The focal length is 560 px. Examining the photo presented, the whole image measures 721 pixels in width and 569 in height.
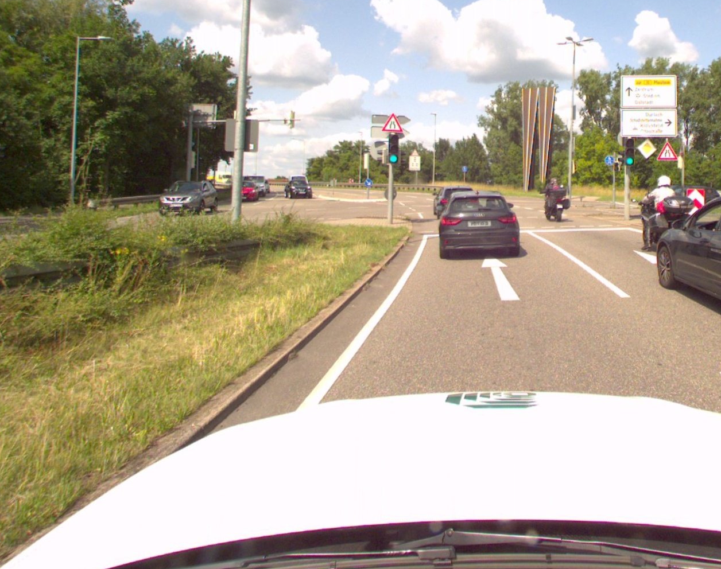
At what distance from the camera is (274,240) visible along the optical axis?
1141cm

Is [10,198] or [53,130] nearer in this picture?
[10,198]

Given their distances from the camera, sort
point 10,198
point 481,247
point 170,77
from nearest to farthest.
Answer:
point 481,247, point 10,198, point 170,77

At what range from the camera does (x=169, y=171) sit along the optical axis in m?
47.5

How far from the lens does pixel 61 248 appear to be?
6.26 meters

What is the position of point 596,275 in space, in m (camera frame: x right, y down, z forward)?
(3.84, -0.08, 8.61)

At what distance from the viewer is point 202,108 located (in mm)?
39398

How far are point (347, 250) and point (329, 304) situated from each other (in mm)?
4813

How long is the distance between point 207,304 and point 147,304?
603mm

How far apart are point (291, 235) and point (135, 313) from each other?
6098 mm

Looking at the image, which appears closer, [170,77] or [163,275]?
[163,275]

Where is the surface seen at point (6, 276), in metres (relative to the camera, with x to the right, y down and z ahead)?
(-2.88, -0.13, 5.53)

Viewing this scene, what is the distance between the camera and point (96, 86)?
106 feet

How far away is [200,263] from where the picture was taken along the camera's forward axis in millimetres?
8793

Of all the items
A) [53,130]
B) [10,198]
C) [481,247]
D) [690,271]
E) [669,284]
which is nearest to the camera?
[690,271]

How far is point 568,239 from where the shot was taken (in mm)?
14037

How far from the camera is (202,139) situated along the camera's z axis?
58128 millimetres

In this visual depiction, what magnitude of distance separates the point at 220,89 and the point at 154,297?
139 ft

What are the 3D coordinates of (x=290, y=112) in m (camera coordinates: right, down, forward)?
(-4.65, -11.65, 38.87)

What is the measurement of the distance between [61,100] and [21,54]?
3899 mm

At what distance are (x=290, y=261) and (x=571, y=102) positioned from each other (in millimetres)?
26933

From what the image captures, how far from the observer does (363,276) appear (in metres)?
9.31

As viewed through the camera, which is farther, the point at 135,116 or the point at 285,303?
the point at 135,116
